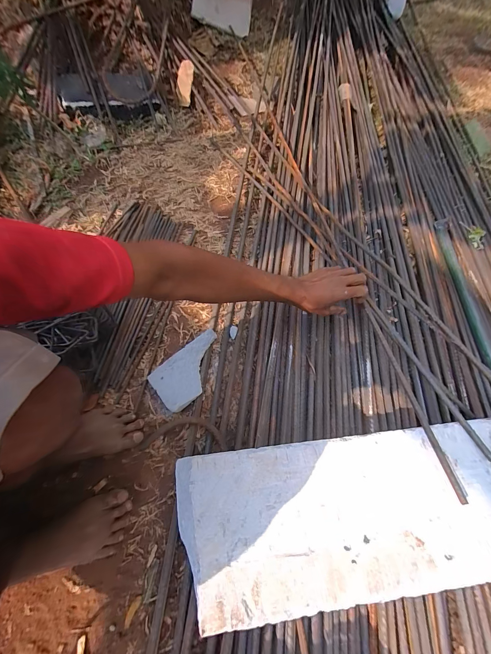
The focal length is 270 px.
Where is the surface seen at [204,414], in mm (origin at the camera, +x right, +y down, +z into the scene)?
(-86, 184, 572)

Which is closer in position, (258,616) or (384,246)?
(258,616)

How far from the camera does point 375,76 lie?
1.321 meters

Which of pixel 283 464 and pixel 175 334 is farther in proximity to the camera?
pixel 175 334

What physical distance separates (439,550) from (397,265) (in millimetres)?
610

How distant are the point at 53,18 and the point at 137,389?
177.9cm

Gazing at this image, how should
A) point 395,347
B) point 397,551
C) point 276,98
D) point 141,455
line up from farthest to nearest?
point 276,98
point 395,347
point 141,455
point 397,551

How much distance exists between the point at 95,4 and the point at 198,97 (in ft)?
2.644

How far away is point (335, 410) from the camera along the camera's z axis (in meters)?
0.553

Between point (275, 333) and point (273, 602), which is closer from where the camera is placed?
point (273, 602)

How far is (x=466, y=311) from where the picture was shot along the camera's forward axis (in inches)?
23.71

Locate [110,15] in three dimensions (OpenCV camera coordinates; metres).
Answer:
(-0.671, -1.545, 1.351)

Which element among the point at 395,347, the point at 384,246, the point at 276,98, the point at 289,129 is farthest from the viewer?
the point at 276,98

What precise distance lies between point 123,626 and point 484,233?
126.0 centimetres

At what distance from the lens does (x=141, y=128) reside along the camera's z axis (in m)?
1.064

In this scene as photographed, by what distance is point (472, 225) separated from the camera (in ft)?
2.747

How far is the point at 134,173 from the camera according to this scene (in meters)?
0.904

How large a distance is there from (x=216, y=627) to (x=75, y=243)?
0.460 metres

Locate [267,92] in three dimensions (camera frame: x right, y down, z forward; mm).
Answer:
(91, -955, 1110)

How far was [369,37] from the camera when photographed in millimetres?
1530

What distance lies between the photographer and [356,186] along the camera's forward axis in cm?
89.8

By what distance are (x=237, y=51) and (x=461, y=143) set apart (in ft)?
4.172

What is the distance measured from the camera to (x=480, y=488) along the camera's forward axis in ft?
1.327
